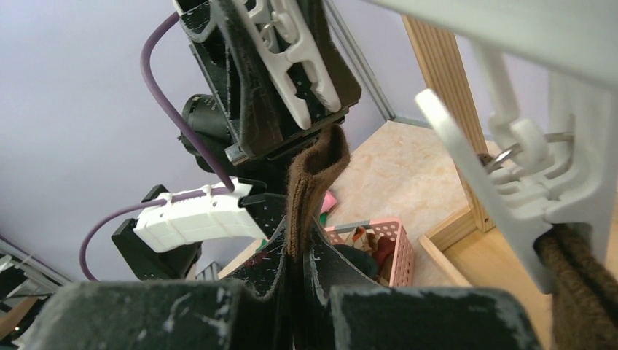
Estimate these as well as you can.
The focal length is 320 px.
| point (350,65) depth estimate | 0.954 m |
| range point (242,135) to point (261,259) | 0.070 m |
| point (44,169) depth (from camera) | 0.740 m |
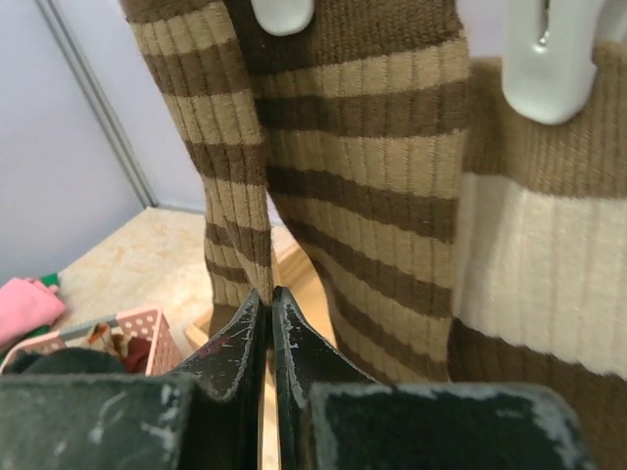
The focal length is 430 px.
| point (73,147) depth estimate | 0.866 m |
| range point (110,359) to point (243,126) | 0.427 m |
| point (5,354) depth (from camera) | 0.597 m |
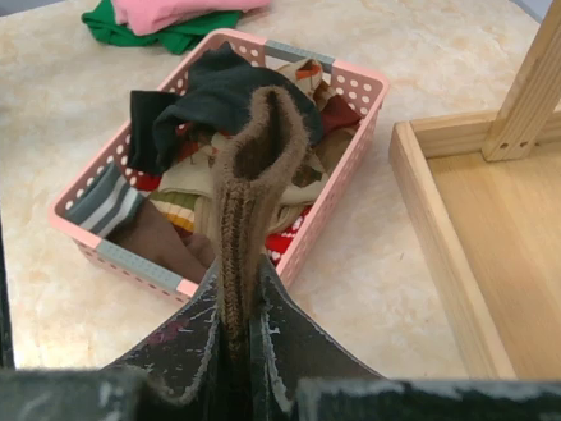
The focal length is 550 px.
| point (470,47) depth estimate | 0.708 m |
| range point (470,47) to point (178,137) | 0.412 m |
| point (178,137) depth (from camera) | 0.524 m |
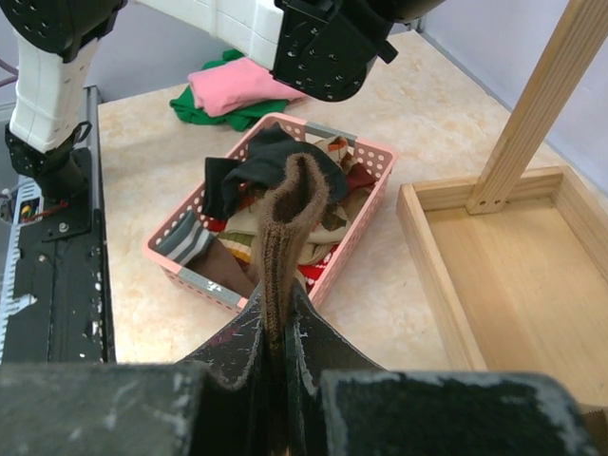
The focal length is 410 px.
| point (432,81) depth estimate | 0.806 m |
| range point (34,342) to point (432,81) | 0.784 m |
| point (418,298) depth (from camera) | 0.511 m |
